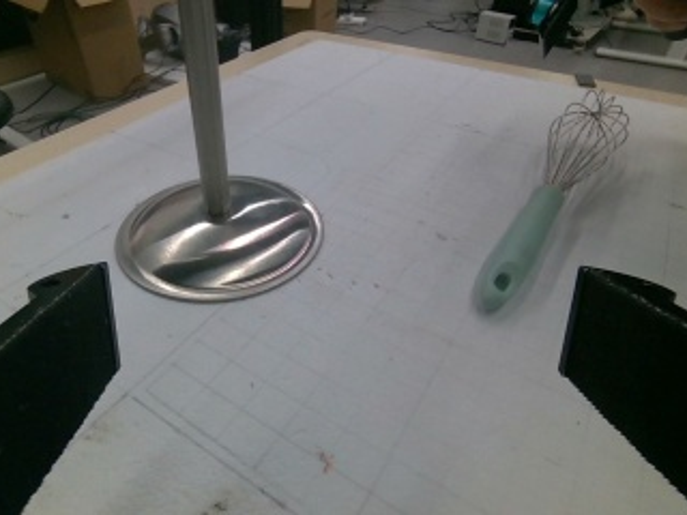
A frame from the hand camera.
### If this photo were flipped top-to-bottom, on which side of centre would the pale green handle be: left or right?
right

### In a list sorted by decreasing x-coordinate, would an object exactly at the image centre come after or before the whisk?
after

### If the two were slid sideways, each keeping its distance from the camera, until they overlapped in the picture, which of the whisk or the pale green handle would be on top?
the pale green handle

